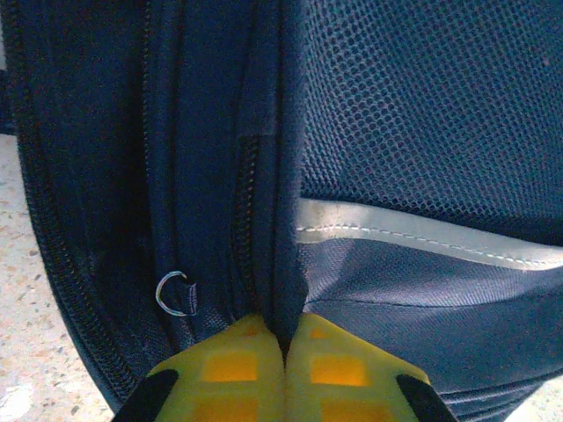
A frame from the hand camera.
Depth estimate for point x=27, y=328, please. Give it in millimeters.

154 mm

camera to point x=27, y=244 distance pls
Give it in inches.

5.9 in

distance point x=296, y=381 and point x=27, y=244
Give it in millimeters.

146 mm

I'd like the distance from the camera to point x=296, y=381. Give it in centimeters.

6.1 cm

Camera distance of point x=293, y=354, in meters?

0.070 m

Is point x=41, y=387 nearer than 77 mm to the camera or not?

No

